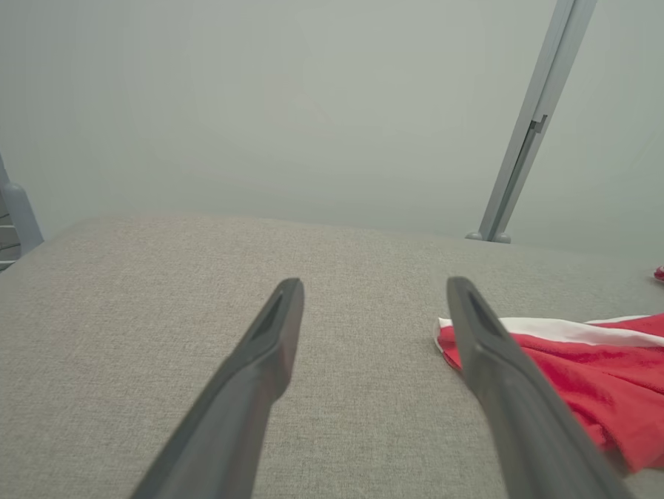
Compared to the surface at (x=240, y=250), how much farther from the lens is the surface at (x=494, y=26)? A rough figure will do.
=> 18 centimeters
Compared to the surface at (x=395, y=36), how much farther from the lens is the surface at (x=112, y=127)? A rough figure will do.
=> 11 centimeters
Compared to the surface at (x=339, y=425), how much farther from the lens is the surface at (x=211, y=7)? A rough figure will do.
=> 37 centimeters
